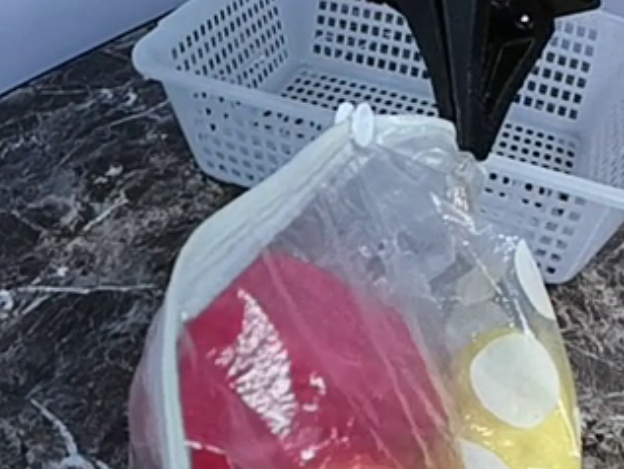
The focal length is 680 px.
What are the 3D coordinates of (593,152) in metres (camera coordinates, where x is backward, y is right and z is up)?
(-0.509, 0.227, 0.059)

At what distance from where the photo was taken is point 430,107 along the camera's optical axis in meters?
0.578

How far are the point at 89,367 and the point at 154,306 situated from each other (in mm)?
57

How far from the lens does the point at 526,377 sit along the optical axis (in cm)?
19.5

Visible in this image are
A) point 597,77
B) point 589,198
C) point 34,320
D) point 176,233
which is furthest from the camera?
point 597,77

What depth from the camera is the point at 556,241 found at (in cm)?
38.1

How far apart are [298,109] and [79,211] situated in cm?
18.4

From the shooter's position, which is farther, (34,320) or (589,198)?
(34,320)

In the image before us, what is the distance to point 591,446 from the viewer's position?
0.339m

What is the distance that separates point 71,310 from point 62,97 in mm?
259

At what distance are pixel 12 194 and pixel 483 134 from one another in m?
0.349

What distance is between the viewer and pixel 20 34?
0.585m

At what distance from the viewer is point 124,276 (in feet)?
1.349

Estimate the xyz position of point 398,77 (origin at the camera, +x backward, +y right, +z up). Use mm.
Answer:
(-594, 80, 138)

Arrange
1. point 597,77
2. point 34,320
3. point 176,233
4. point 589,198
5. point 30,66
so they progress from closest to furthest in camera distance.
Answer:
point 589,198 < point 34,320 < point 176,233 < point 597,77 < point 30,66

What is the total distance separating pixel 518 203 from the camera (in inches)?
14.34

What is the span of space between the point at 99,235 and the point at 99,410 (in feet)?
0.461

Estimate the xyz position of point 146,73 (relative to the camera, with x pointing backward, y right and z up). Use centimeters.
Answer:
(-39.8, -10.1, 9.8)

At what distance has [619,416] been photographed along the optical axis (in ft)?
1.159

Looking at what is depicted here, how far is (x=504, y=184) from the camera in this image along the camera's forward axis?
1.161 feet

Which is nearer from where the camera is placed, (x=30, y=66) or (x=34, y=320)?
(x=34, y=320)

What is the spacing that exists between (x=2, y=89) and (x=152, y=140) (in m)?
0.197
